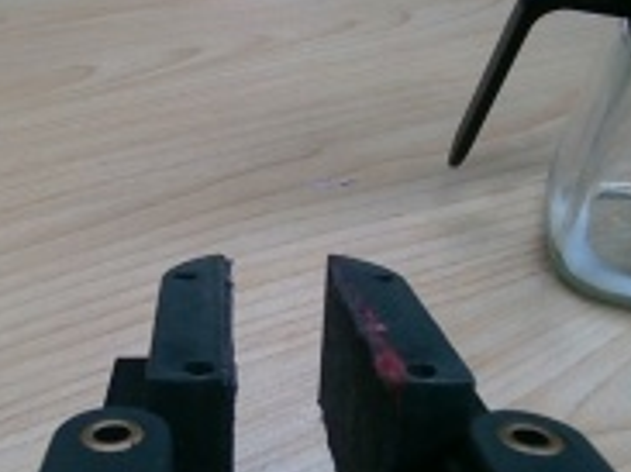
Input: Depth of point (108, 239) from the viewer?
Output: ~0.211 meters
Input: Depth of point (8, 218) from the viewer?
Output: ~0.212 meters
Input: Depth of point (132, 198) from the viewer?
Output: ~0.229 meters
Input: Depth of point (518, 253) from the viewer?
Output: ~0.233 meters
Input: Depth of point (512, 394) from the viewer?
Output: ~0.185 meters
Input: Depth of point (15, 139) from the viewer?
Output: ~0.248 meters
